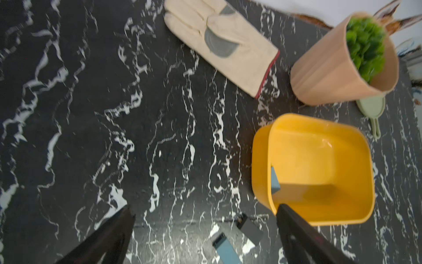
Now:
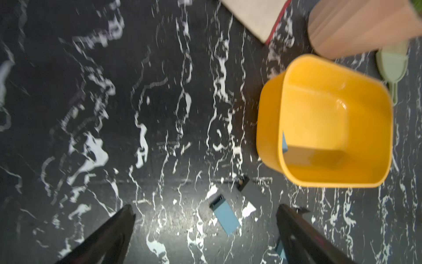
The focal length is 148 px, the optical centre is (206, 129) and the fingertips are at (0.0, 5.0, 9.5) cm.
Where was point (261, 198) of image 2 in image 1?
[259, 234]
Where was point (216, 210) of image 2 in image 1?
[218, 248]
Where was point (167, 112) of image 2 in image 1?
[175, 162]
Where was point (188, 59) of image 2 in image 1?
[192, 117]
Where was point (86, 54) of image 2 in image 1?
[113, 121]
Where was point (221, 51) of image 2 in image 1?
[218, 107]
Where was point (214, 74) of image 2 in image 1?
[213, 127]
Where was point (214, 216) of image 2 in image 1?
[217, 254]
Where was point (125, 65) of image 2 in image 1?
[142, 127]
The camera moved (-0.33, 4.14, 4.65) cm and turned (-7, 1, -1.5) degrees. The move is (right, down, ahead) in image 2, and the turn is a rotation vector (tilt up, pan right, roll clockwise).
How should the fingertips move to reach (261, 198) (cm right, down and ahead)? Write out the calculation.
Same point in image 1: (259, 234)
Lens distortion: small, but non-square pixels can throw off triangulation
Estimated depth ≈ 23.6 cm
Right of the camera ≈ 8.7 cm
Down from the camera ≈ 10.4 cm
Offset = (right, down, depth) - fingertips = (8.7, 10.4, 23.6) - (0.0, 5.0, 9.5) = (8.7, 5.4, 14.1) cm
Would closing now pinch that exact spot? no
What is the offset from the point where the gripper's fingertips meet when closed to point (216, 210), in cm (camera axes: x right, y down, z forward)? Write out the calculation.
Same point in image 1: (218, 248)
Lens distortion: small, but non-square pixels can throw off triangulation
Estimated depth ≈ 21.2 cm
Right of the camera ≈ 1.5 cm
Down from the camera ≈ 10.9 cm
Offset = (right, down, depth) - fingertips = (1.5, 10.9, 21.2) - (0.0, 5.0, 9.5) = (1.5, 5.9, 11.7) cm
Would closing now pinch that exact spot? no
